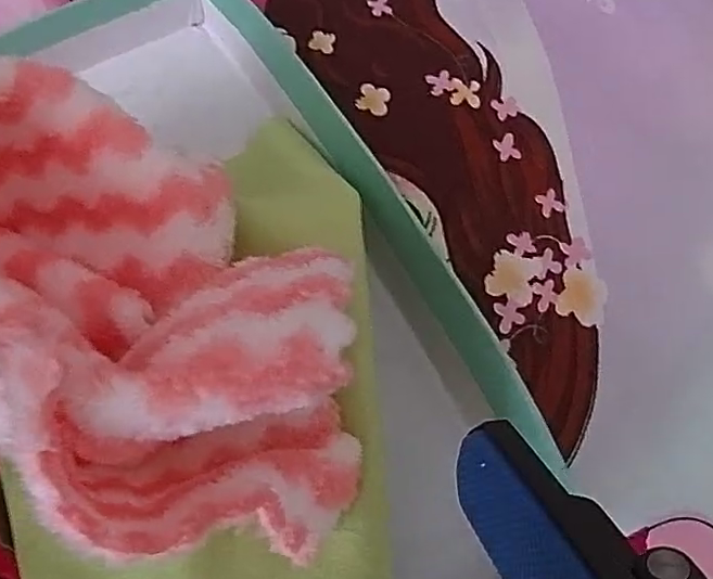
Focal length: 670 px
(1) Depth of the point at x=315, y=281 from the viewer? (in mm) Answer in JSON.
Solution: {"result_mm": 116}
(2) Is the point at x=620, y=365 at a shallower depth than the point at x=170, y=327? Answer in JSON.
Solution: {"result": false}
(3) What's the distance from my viewpoint to the point at x=558, y=166? (in mm) Answer in JSON.
Solution: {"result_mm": 220}
(4) Is the point at x=445, y=393 less than 90 millimeters out from the lens? Answer in JSON.
Solution: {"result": false}
(5) From the camera's point of view, how much farther is the point at x=450, y=497 than the point at x=198, y=560? (in mm) Answer in JSON.
Solution: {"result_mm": 39}
(6) Now find how far the point at x=315, y=281 is from the point at x=450, y=497. (in mm) Answer in JSON.
Solution: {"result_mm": 91}
